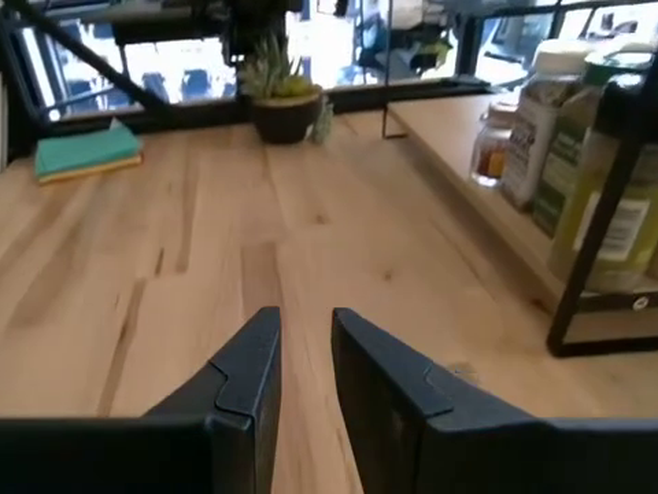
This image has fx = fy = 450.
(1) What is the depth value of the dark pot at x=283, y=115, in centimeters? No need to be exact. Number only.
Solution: 57
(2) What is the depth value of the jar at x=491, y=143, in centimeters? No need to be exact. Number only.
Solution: 35
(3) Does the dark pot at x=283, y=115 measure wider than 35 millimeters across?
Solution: Yes.
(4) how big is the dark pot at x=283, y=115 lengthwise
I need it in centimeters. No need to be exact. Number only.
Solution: 8
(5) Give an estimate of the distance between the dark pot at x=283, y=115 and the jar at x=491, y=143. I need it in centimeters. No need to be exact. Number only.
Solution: 29
